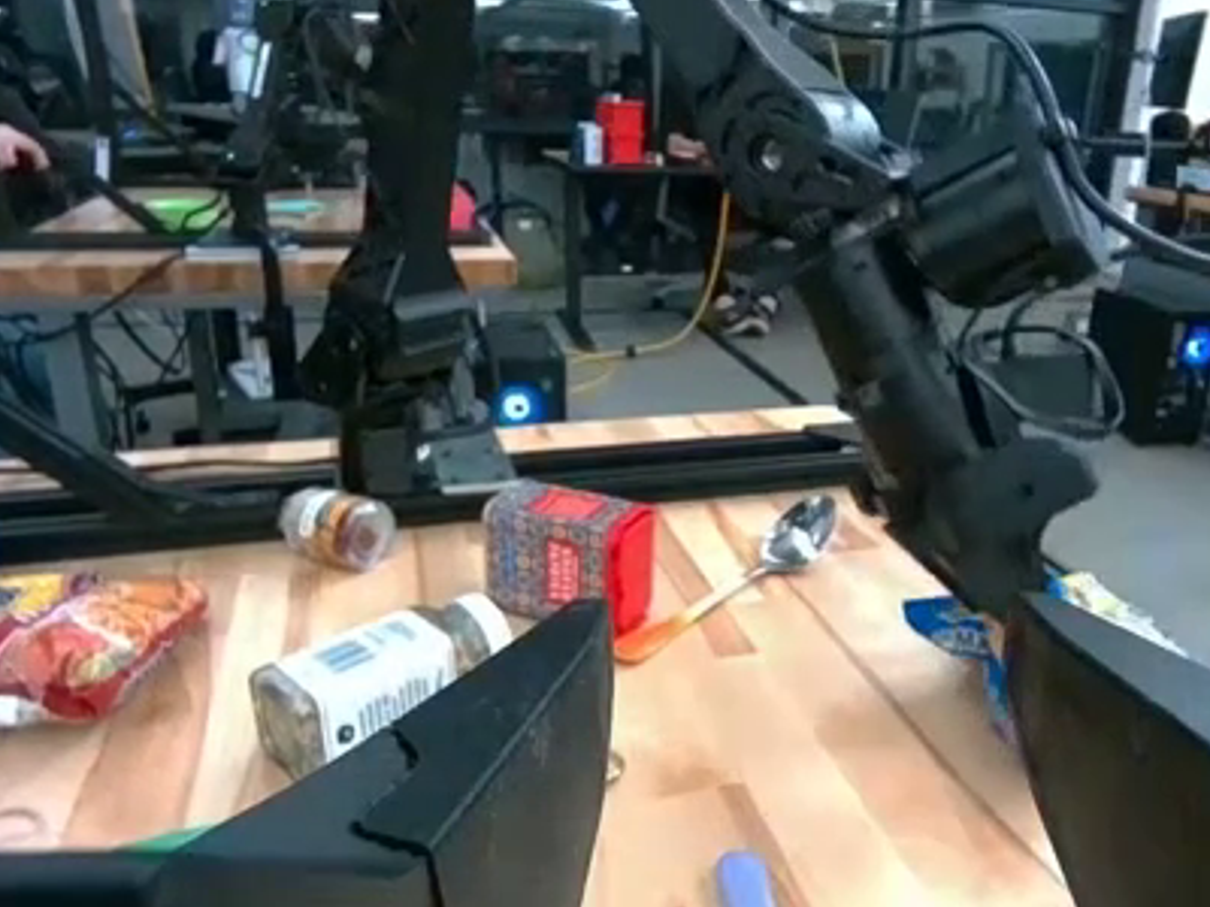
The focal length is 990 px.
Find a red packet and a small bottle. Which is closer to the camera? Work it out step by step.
Red packet: pixel (570, 536), depth: about 51.3 cm
Small bottle: pixel (340, 687), depth: about 40.6 cm
Depths: 40.6 < 51.3
Closer: small bottle
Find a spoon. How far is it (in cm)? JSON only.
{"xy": [797, 536], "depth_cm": 60.6}
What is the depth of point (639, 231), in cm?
483.4
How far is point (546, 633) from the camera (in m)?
0.096
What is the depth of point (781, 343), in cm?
448.3
